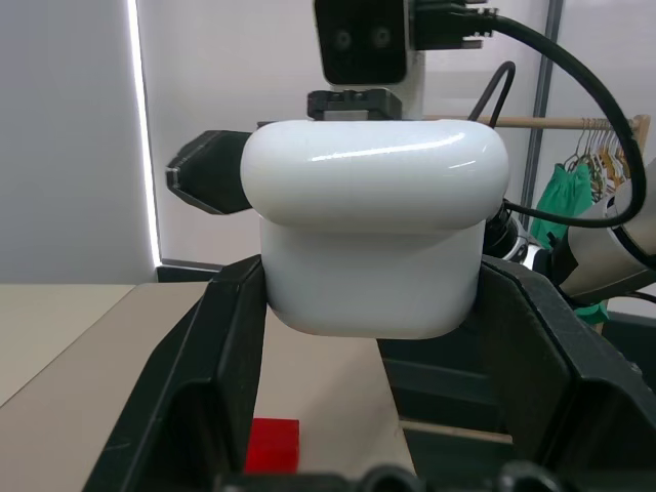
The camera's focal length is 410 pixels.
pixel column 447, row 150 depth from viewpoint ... 7.4 cm
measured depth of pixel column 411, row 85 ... 16.8 cm
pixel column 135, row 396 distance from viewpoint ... 6.3 cm
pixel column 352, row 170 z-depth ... 7.5 cm
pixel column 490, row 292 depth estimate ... 8.7 cm
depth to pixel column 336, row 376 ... 42.0 cm
